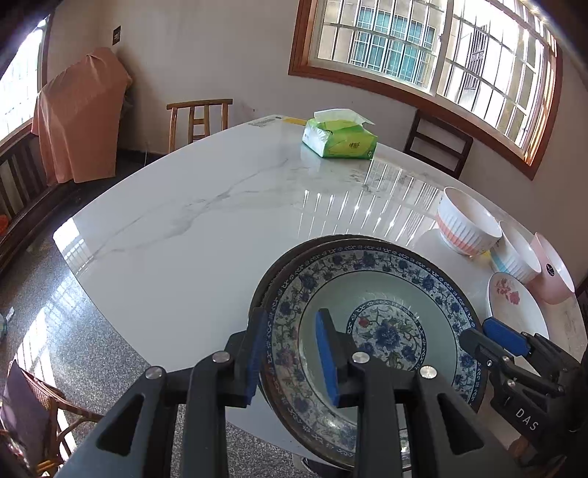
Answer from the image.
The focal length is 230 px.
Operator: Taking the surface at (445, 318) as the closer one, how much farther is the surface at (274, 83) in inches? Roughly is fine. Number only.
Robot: 33
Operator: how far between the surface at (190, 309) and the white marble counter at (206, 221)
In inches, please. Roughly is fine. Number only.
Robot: 5
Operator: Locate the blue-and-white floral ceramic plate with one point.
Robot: (371, 324)
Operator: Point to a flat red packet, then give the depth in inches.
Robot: Not found
